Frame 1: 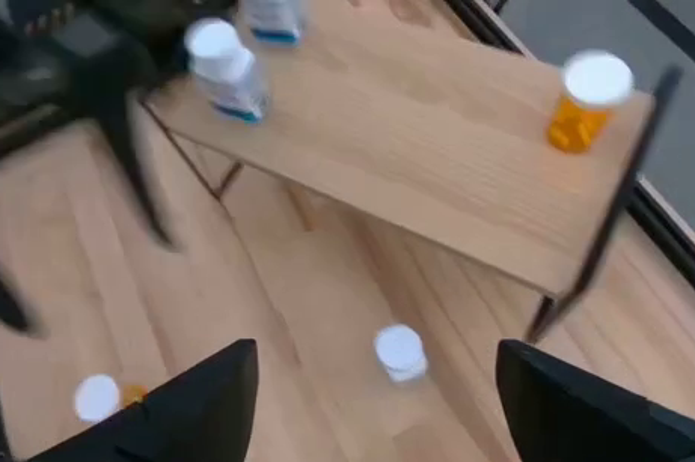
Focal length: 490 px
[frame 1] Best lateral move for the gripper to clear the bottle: right.
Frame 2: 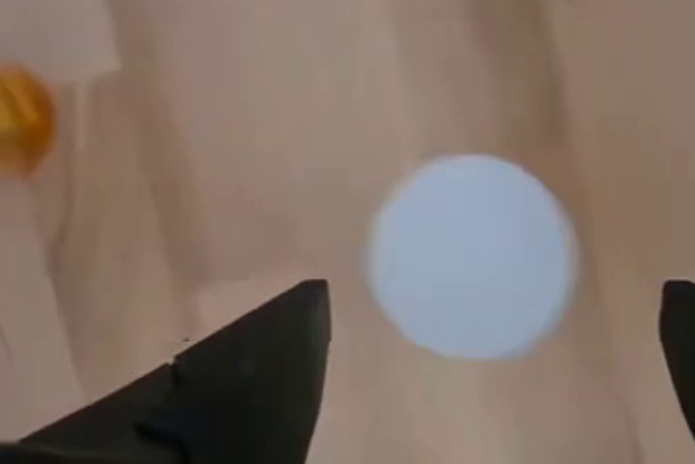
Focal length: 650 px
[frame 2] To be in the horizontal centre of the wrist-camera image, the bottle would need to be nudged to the left.
